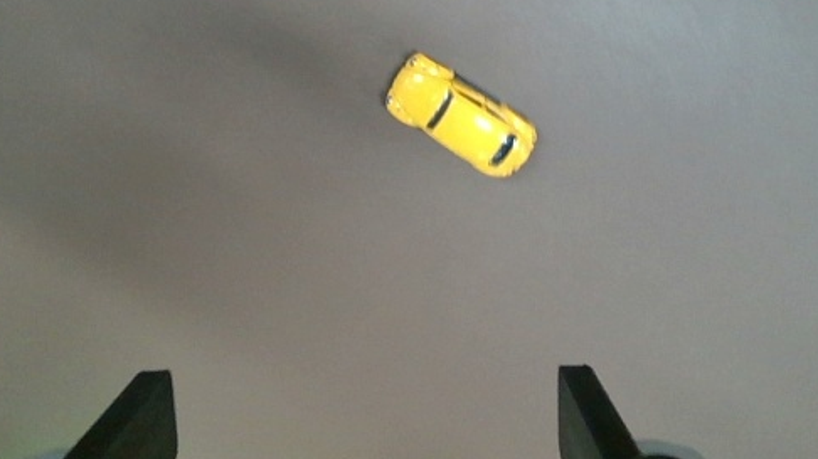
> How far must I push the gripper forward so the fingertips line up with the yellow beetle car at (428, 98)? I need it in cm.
27.4 cm
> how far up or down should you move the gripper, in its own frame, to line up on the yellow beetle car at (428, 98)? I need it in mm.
55 mm up
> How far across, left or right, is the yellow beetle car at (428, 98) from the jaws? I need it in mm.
25 mm to the right
